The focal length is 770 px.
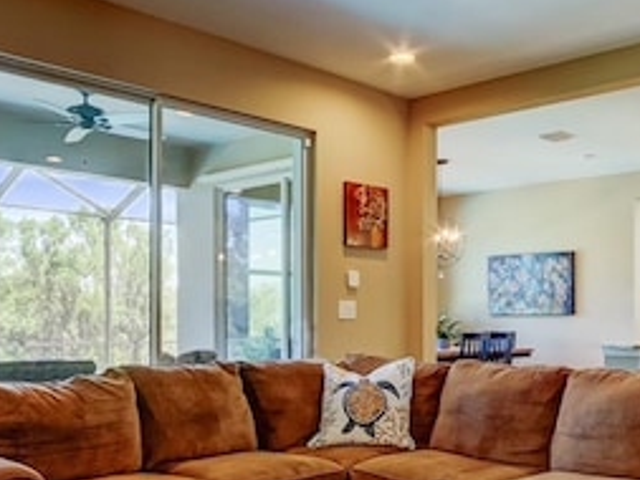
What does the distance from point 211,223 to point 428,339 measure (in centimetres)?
188

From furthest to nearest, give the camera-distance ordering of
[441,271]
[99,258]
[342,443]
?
[441,271] → [99,258] → [342,443]

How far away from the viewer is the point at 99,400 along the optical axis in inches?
125

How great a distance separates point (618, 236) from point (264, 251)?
5145mm

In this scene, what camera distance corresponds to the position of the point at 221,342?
5.21m

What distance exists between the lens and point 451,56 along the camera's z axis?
5114 millimetres

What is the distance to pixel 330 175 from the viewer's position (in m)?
5.45

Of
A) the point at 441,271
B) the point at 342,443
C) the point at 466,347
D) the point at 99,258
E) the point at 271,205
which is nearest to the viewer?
the point at 342,443

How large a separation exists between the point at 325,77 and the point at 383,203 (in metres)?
1.00

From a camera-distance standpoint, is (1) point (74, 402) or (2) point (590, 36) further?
(2) point (590, 36)

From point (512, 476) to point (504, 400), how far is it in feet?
1.48

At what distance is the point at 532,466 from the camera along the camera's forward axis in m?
3.30

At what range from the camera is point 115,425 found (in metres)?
3.15

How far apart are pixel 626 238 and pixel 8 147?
6898 mm

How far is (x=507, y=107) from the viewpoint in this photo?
5.52 metres

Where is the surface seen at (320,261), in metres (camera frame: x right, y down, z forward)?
(0.01, 0.16, 5.28)

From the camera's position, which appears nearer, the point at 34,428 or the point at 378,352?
the point at 34,428

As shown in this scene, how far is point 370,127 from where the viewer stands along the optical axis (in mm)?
5803

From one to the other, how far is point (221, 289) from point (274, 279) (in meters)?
0.38

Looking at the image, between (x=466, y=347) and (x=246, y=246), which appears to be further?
(x=466, y=347)

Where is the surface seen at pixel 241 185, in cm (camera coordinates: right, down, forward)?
(-53, -36, 540)

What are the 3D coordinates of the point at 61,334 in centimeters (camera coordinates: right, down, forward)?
(-141, 53, 431)

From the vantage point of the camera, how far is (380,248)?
5711 mm
